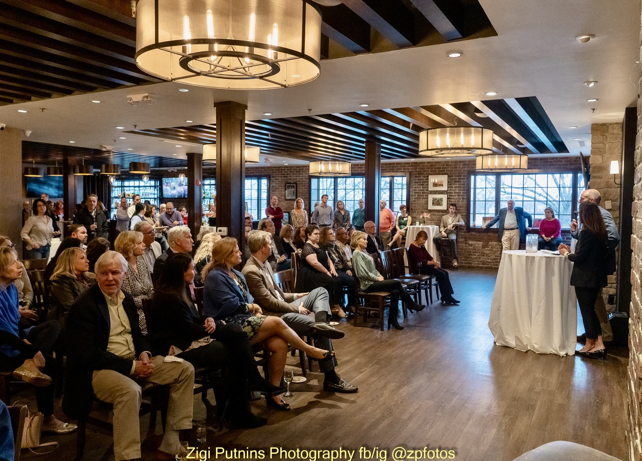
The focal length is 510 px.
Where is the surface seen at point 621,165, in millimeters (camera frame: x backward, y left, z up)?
(-6654, -3917, 846)

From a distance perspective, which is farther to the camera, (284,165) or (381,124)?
(284,165)

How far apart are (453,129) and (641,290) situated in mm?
4982

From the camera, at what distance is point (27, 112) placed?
24.4 ft

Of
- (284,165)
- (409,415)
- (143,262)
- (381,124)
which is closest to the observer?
(409,415)

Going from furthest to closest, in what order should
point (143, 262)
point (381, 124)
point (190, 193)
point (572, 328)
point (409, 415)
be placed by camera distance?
point (190, 193) > point (381, 124) > point (572, 328) > point (143, 262) > point (409, 415)

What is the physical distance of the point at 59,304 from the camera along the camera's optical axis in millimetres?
3589

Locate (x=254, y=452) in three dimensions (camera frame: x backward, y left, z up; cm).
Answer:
(-310, 41, -135)

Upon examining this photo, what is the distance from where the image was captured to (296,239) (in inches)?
310

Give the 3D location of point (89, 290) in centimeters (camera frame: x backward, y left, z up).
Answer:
(-291, 132, -34)

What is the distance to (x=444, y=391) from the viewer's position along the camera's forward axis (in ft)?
13.7

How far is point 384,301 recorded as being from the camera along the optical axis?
20.9 ft

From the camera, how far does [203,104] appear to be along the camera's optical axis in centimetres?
677

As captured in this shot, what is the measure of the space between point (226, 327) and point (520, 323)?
132 inches

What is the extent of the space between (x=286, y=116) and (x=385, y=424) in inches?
204

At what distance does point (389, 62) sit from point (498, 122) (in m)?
3.88

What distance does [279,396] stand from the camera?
3.90 metres

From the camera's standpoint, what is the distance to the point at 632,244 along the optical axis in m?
2.57

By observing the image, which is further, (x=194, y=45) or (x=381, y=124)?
(x=381, y=124)

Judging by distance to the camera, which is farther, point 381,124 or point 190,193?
point 190,193

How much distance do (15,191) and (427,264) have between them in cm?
694

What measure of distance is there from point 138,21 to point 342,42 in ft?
6.56

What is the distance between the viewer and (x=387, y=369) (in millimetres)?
4716
